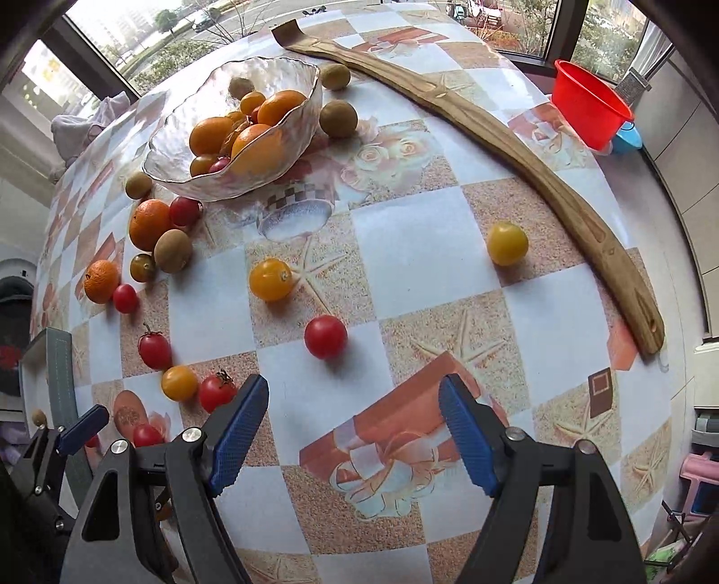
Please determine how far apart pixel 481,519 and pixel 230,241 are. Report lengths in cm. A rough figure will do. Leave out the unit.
22
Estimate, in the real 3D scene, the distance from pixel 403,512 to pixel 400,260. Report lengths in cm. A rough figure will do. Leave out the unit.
13
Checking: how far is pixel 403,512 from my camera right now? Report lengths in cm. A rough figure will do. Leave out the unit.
11
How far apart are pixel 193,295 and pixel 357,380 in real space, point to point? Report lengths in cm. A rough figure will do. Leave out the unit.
11
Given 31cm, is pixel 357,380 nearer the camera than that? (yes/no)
yes
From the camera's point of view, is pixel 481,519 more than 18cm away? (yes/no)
no
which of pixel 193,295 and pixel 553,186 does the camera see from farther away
pixel 193,295
